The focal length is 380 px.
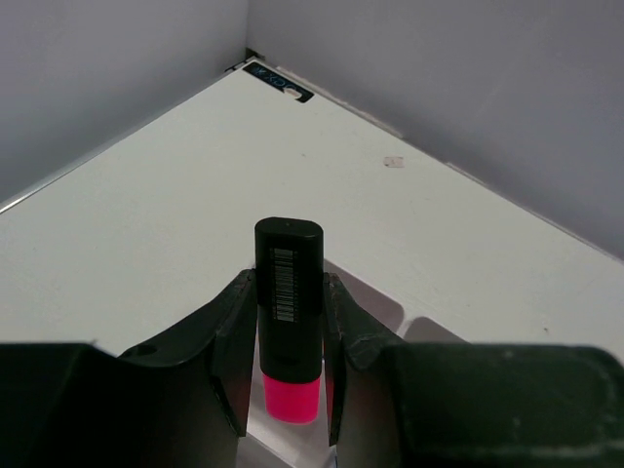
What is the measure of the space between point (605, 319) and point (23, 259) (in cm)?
60.1

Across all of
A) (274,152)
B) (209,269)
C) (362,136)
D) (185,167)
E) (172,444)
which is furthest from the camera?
(362,136)

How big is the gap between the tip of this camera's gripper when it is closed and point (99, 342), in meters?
0.234

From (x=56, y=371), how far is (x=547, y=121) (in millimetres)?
556

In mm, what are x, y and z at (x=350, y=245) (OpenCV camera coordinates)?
(50, 8, 416)

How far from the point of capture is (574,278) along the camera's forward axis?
1.500 ft

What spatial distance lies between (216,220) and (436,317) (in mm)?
245

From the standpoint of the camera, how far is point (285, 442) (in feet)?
0.944

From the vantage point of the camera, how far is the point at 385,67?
529 millimetres

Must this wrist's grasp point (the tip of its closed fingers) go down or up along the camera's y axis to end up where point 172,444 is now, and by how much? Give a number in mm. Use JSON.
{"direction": "down", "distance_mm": 17}

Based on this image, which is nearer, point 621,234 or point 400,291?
point 400,291

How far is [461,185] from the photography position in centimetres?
51.1

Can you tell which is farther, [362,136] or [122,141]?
[362,136]

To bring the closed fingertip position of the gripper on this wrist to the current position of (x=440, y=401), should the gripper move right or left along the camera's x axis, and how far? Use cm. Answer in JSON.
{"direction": "right", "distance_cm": 1.6}

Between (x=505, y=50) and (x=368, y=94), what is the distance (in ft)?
0.623

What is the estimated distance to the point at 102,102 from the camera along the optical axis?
446 millimetres

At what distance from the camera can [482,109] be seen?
49.6 centimetres

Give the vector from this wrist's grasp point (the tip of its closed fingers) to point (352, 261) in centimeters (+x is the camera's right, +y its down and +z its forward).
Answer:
(5.6, 0.9, 25.4)

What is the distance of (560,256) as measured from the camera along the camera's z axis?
473 mm

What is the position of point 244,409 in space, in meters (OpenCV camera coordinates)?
(-0.018, 0.051, 0.114)

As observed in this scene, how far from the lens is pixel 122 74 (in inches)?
17.67

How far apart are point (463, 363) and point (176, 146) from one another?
462mm

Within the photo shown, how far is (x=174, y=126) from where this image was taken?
468 millimetres

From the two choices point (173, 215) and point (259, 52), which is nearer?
point (173, 215)

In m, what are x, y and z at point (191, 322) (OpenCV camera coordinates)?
(-0.028, 0.021, 0.093)

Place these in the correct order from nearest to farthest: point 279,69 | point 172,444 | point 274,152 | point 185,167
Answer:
point 172,444
point 185,167
point 274,152
point 279,69

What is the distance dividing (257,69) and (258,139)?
6.20 inches
